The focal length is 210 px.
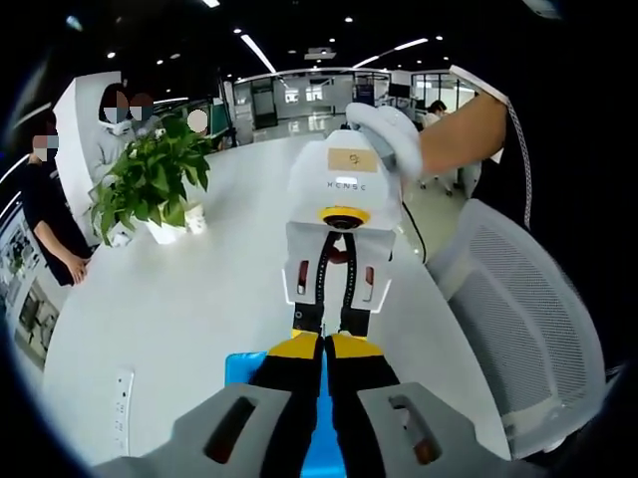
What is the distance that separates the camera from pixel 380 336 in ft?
0.905

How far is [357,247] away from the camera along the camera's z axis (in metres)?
0.158

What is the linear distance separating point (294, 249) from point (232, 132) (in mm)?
1687

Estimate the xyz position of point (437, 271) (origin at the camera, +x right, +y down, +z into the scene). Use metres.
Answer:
(0.220, 0.062, 0.361)

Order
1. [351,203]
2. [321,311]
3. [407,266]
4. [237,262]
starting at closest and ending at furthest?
1. [351,203]
2. [321,311]
3. [407,266]
4. [237,262]

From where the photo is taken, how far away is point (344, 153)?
4.02 inches

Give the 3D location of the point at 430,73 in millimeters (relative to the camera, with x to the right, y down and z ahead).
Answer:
(2836, -4413, 3703)

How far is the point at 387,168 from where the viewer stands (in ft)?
0.368

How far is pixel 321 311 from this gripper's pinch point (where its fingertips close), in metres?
0.041

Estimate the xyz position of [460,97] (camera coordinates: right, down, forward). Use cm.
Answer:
(322.3, -335.5, 329.4)

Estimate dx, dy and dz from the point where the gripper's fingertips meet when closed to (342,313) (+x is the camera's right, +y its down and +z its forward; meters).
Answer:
(0.011, -0.002, 0.039)

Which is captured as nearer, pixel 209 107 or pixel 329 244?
pixel 329 244

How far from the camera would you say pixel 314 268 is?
0.161 metres

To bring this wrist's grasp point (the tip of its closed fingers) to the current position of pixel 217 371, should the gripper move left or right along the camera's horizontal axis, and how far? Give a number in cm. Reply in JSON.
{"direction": "left", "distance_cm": 15.8}

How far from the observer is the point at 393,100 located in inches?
150.34

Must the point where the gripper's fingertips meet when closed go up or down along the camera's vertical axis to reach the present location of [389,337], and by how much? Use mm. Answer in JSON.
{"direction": "down", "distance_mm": 84}

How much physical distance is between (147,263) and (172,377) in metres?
0.363

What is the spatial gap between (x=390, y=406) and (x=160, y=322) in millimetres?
429

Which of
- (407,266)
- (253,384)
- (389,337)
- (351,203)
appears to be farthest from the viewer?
(407,266)

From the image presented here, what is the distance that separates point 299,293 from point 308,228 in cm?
5.1

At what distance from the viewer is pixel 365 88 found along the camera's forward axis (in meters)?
4.369

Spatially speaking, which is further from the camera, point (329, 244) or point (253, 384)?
point (329, 244)

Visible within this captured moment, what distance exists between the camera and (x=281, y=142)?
4.367 feet

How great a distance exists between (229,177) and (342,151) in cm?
89.3

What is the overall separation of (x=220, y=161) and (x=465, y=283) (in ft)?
4.383

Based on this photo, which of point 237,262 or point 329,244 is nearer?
point 329,244

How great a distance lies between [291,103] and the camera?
4572 millimetres
